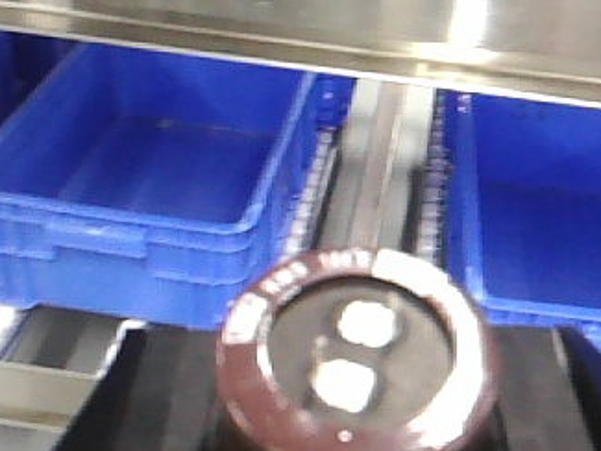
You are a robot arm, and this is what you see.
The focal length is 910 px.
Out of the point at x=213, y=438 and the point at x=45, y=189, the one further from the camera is the point at x=45, y=189.
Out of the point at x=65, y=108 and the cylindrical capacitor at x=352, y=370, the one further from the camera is the point at x=65, y=108.
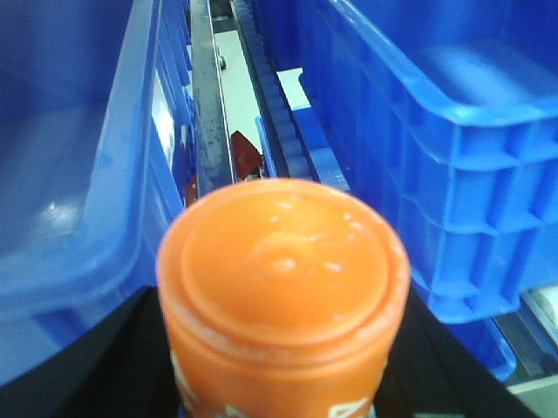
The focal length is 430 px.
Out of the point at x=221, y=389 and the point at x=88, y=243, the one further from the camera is the point at x=88, y=243.
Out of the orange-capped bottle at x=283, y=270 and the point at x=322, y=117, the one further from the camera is the point at x=322, y=117.
